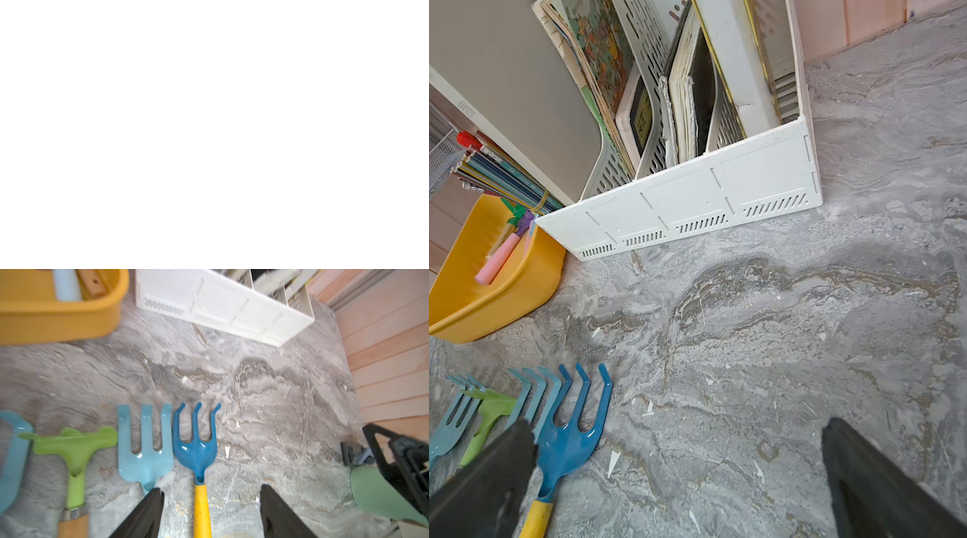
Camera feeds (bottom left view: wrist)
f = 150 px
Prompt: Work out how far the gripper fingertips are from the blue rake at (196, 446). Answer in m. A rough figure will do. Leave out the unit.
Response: 0.13

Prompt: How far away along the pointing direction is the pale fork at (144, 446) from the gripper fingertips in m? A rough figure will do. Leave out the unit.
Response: 0.09

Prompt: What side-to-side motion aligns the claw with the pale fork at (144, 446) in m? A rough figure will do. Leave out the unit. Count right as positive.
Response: -0.09

